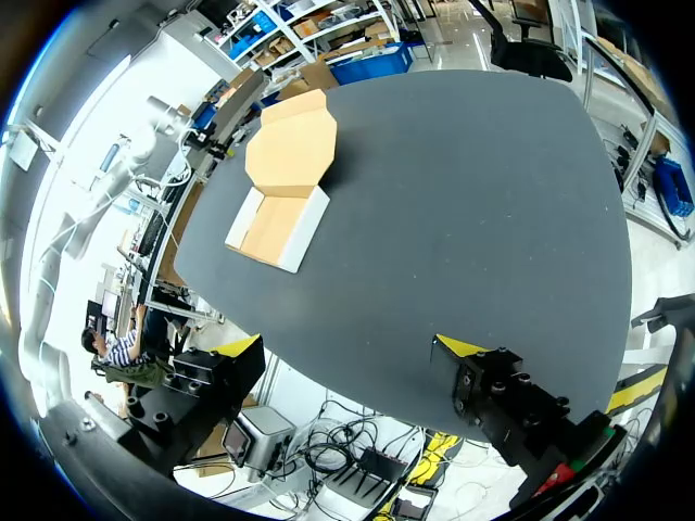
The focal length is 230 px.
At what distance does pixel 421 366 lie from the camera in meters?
0.230

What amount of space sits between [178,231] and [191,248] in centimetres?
95.3

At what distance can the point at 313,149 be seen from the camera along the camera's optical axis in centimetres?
34.3

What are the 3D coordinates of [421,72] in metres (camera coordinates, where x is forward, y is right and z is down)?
(0.413, 0.183, -0.482)

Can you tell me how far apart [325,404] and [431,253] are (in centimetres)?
96.8

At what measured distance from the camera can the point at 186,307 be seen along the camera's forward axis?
1470 millimetres

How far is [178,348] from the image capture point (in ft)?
5.337

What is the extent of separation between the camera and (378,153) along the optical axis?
1.213 feet

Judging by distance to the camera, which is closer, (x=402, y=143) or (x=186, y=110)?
(x=402, y=143)

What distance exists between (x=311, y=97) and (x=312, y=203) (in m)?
0.199

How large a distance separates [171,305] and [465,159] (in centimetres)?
187.7

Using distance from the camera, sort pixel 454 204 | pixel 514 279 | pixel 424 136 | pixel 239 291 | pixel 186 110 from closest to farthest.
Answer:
1. pixel 514 279
2. pixel 454 204
3. pixel 424 136
4. pixel 239 291
5. pixel 186 110

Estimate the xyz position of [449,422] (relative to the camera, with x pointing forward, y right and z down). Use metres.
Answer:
(0.190, 0.110, 0.180)

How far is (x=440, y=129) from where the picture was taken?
0.327 meters

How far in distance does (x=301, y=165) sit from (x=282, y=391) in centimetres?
113.2

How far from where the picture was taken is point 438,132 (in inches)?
12.85

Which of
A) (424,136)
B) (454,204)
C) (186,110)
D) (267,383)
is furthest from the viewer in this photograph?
(186,110)

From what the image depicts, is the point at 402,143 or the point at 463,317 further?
the point at 402,143

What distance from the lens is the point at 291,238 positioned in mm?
342

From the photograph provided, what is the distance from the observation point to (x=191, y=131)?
54.0cm

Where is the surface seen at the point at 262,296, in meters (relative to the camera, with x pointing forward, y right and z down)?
(0.380, -0.155, 0.063)

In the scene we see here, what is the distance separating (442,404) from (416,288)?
14.3 centimetres
